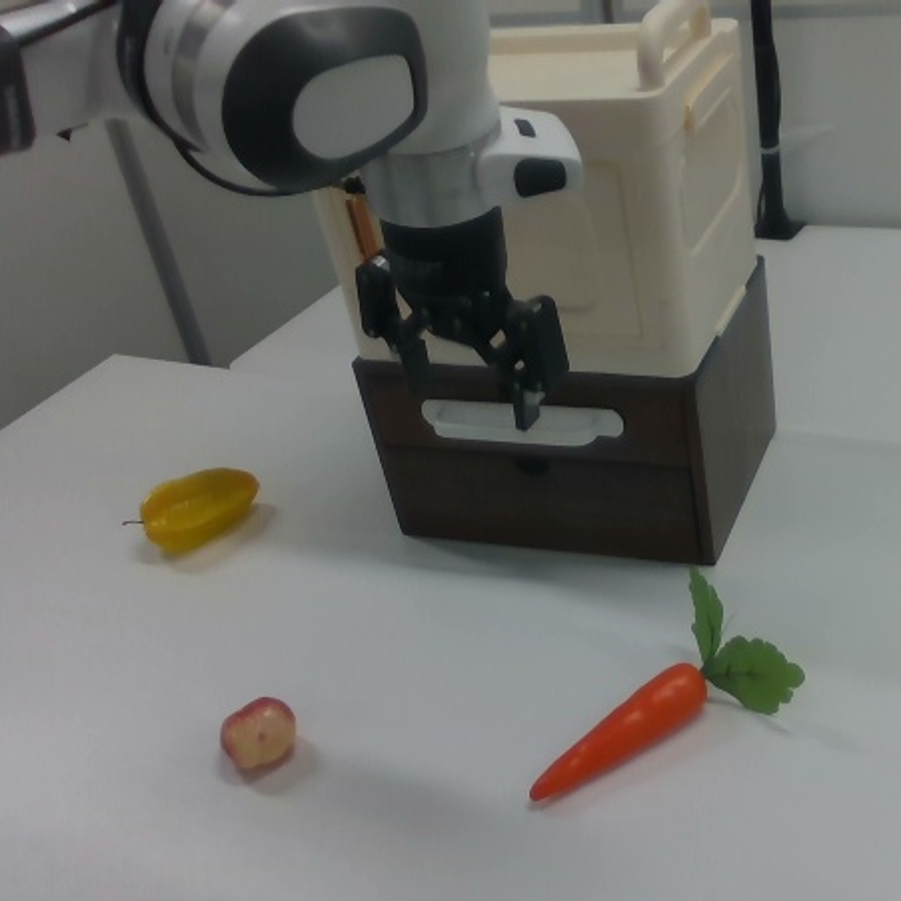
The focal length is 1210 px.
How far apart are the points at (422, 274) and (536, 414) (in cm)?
13.2
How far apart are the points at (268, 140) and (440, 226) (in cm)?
15.8
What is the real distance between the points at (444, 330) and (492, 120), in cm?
15.5
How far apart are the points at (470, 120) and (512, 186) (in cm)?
5.0
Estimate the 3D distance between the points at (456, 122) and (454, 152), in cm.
1.7
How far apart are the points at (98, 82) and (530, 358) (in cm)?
28.9
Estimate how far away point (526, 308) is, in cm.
76.4
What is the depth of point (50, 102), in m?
0.616
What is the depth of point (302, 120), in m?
0.589
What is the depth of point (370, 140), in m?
0.619
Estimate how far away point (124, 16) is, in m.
0.622
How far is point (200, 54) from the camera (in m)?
0.588
